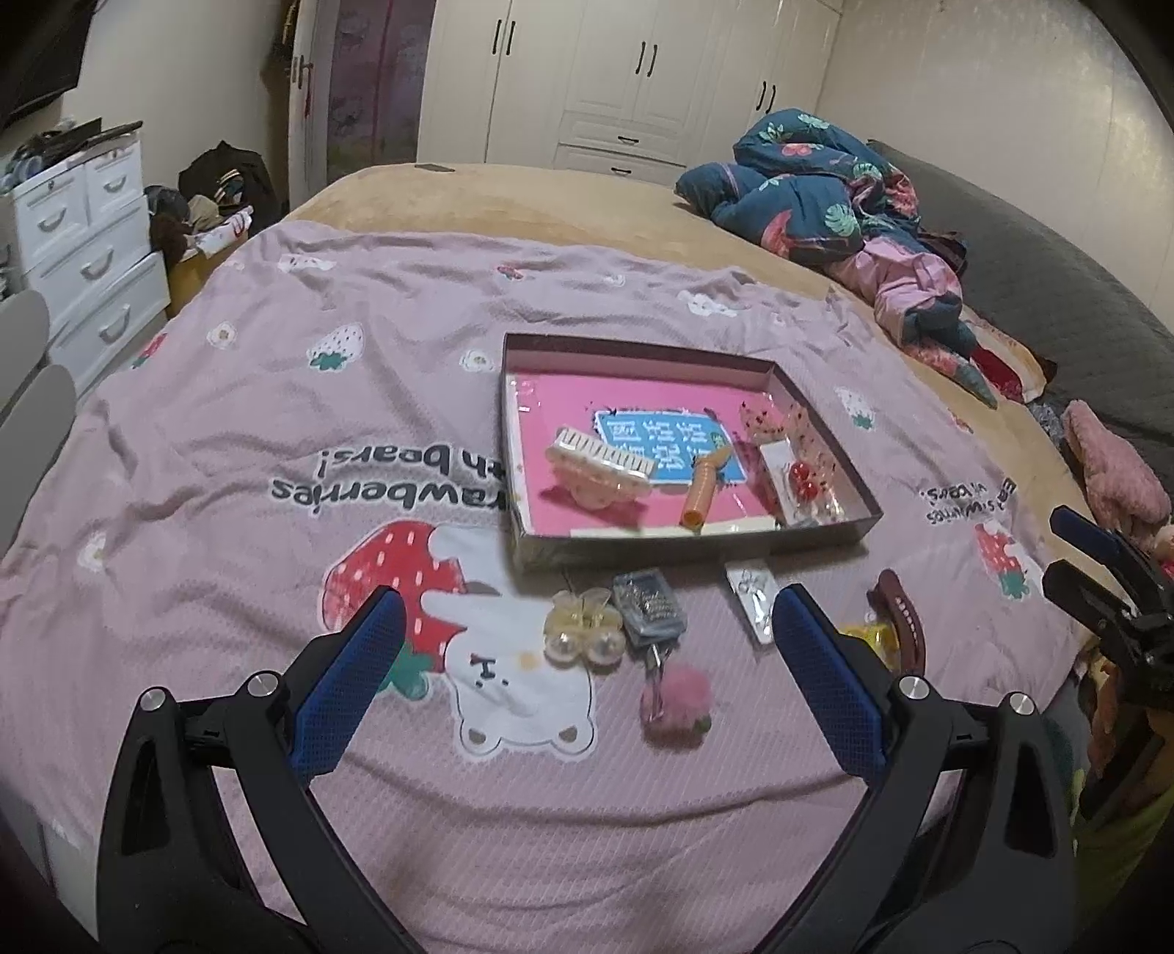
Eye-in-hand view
Since the glitter clip @ (x=650, y=607) won't move, the shallow pink-lined box @ (x=837, y=538) must go to the left in the image to meet it.
The photo shows the pearl clip @ (x=584, y=628), relative to the shallow pink-lined box @ (x=837, y=538), on the left.
the depth move for the cream comb clip @ (x=599, y=463) to reach the pink pompom, relative to the camera, is closer
In the image, the cream comb clip @ (x=599, y=463) is, relative to the shallow pink-lined box @ (x=837, y=538), on the left.
Vertical direction of the orange spiral clip @ (x=703, y=489) from the pink pompom in the frame: up
For the cream comb clip @ (x=599, y=463) versus the glitter clip @ (x=650, y=607) in the camera frame, the vertical direction is up.
